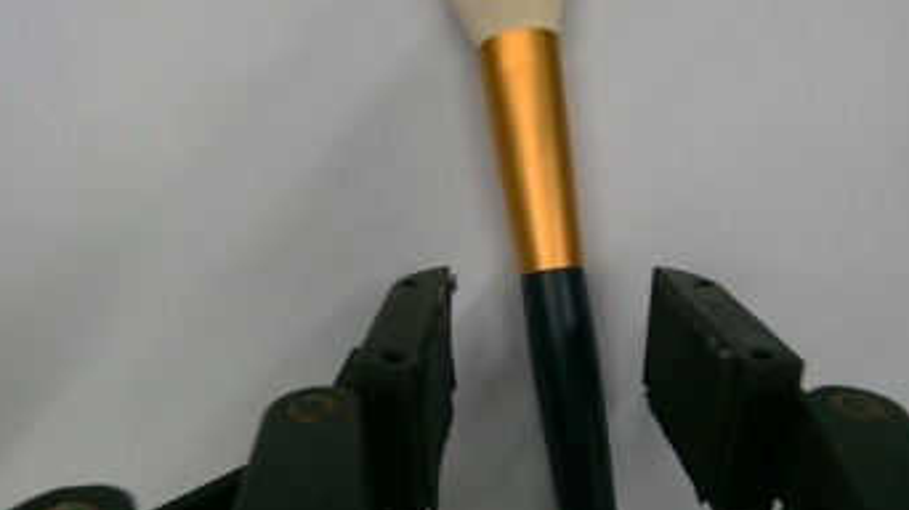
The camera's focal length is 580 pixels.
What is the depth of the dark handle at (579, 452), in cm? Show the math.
Actual span ≈ 1.0 cm
Opposite edges: (551, 457), (607, 449)
Span in pixels = √((607 - 551)² + (457 - 449)²) = 57 px
Depth = focal length × actual span / span in pixels = 580 × 1.0 / 57 = 10.2 cm
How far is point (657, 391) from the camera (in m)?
0.103
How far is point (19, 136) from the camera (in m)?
0.116
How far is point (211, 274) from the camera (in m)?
0.116
